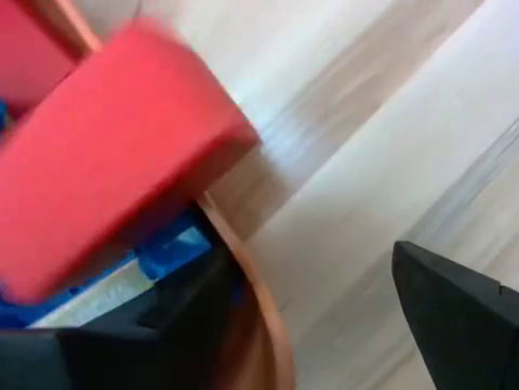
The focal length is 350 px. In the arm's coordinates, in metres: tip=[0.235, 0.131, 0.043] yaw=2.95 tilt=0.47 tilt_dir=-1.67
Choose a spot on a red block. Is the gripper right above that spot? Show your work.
Red block: at (35, 64)
Spot straight below the gripper: (308, 254)
Offset right in the image: about -0.093 m
Offset up in the image: about 0.065 m
Image right, in the arm's axes = (cos(yaw), sin(yaw)) = (cos(2.95), sin(2.95)) = (-0.982, 0.190)
Image up, in the arm's axes = (-sin(yaw), cos(yaw)) = (-0.190, -0.982)
Move = offset right * image right + offset up * image up = -0.093 * (-0.982, 0.190) + 0.065 * (-0.190, -0.982) = (0.079, -0.082) m
Target = tip + move = (0.235, 0.131) + (0.079, -0.082) = (0.314, 0.049) m
Length of the move = sqrt(0.079^2 + (-0.082)^2) = 0.114 m
Lined up (within 0.02 m)? 0.114 >= 0.02, so no
